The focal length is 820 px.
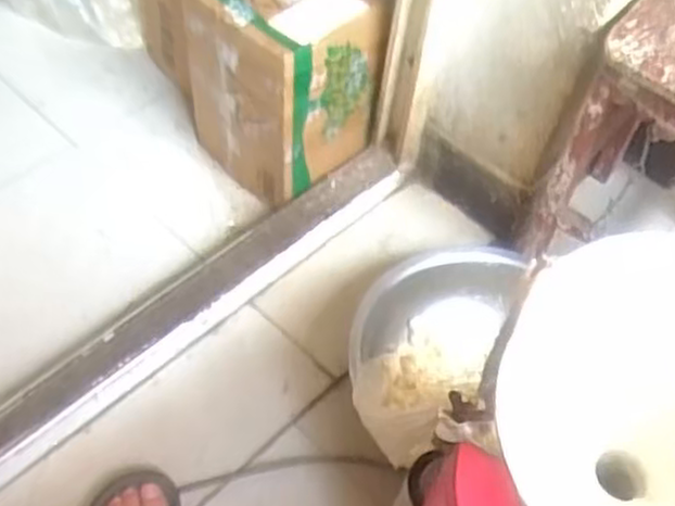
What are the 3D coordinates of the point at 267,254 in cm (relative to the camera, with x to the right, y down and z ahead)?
(-10.0, 0.2, 118.3)

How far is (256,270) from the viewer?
1.172 meters

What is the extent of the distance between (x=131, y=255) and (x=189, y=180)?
0.541ft

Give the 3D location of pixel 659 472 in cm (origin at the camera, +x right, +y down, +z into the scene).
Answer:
(22.6, 15.4, 56.9)

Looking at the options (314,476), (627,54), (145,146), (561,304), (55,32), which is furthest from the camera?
(55,32)

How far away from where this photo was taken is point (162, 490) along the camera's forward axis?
98.6cm

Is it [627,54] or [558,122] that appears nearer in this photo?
[627,54]

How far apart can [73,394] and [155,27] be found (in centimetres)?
66.8

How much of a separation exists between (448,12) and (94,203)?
608 mm

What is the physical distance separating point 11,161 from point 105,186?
16.6cm

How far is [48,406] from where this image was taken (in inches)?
40.18

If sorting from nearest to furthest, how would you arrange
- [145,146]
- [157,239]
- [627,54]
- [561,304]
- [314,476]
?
1. [561,304]
2. [627,54]
3. [314,476]
4. [157,239]
5. [145,146]

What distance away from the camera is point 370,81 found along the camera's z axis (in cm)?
121.3

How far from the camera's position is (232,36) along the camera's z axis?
1104mm

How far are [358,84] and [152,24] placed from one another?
0.424 metres

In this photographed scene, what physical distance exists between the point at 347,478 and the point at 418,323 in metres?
0.264

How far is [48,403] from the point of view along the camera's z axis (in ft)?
3.353

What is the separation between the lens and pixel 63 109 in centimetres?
141.4

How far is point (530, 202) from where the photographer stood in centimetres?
121.0

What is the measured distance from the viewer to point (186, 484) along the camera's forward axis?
1.040 meters

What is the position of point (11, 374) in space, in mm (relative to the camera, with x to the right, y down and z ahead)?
(-427, 159, 1099)

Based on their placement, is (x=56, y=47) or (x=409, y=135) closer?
(x=409, y=135)
